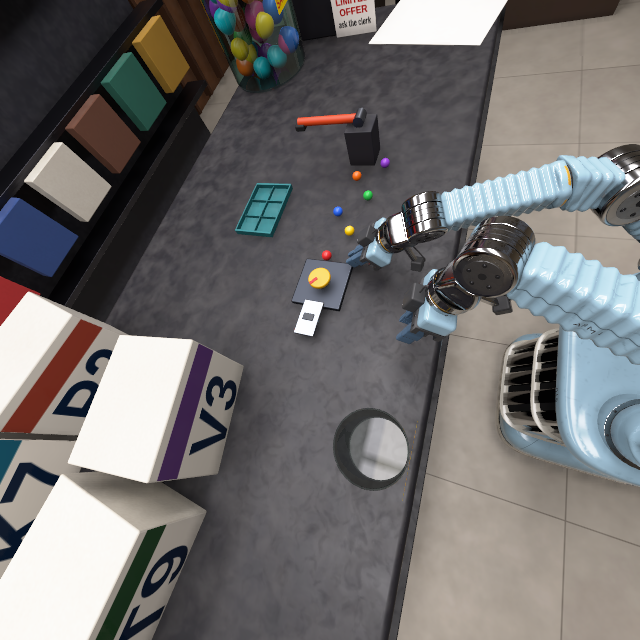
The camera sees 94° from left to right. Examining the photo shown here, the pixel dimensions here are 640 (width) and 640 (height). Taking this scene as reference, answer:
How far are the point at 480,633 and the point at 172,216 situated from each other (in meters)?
1.730

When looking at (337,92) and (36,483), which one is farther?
(337,92)

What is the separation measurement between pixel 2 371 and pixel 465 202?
96.4 centimetres

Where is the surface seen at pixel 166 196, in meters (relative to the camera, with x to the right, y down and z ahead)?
(-1.036, -0.833, 2.016)

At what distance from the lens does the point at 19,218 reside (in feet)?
3.845

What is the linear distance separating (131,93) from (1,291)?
109.4 centimetres

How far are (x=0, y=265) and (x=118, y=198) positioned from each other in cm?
62.5

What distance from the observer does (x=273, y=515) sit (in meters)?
0.585

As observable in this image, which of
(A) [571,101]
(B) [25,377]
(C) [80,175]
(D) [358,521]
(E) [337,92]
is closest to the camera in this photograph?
(D) [358,521]

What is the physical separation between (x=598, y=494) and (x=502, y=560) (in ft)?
1.326

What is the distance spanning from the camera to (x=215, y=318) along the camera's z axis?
809 mm

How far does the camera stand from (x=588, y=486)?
105.1 cm

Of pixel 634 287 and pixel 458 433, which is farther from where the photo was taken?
pixel 458 433

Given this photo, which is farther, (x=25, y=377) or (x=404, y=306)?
(x=25, y=377)

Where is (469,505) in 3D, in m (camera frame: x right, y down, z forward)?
(0.559, 0.694, 1.118)

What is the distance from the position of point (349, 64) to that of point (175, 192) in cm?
148.0

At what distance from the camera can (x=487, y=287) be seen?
1.110 ft

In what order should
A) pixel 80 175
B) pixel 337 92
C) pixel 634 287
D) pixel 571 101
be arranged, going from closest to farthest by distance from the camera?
pixel 634 287 < pixel 337 92 < pixel 80 175 < pixel 571 101

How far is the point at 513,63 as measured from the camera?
1935 mm

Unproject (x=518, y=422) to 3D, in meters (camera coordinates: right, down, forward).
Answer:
(0.668, 0.345, 1.006)

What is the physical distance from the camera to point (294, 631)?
50.8cm

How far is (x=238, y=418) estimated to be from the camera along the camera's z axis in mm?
682

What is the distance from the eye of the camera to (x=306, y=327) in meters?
0.701
